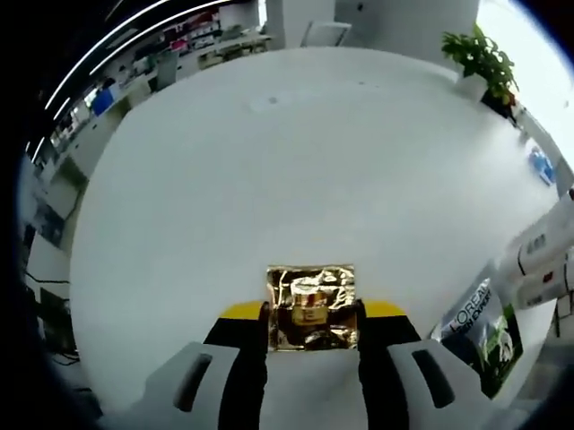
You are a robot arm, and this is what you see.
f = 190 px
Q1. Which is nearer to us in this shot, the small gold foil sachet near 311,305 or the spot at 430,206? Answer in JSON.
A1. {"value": "small gold foil sachet near 311,305"}

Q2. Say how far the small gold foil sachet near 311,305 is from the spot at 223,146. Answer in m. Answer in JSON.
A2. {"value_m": 0.200}

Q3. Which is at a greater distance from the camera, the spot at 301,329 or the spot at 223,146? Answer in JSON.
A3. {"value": "spot at 223,146"}

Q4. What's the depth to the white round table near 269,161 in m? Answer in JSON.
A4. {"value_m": 0.188}

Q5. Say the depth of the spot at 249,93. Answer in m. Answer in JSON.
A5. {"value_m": 0.286}

